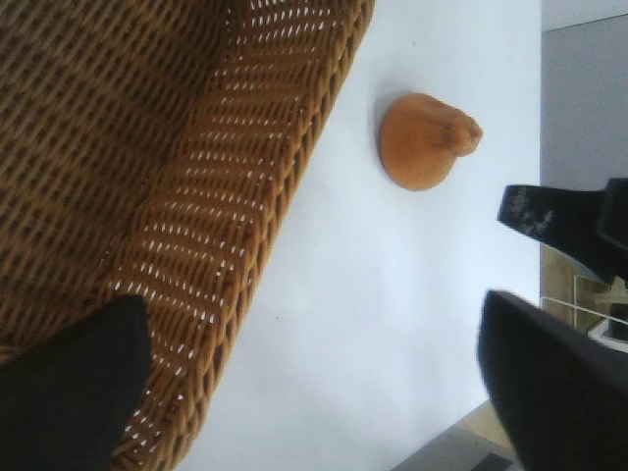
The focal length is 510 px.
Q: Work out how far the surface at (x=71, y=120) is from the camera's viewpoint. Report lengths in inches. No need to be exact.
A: 10 inches.
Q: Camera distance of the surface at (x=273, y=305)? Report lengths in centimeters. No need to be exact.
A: 36 centimeters.
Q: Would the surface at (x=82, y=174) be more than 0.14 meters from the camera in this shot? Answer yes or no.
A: Yes.
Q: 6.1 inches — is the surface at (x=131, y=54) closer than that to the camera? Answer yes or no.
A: No.
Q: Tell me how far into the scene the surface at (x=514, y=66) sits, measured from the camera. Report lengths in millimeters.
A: 580 millimeters.
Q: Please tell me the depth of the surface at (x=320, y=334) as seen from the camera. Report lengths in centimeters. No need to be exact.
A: 40 centimeters.
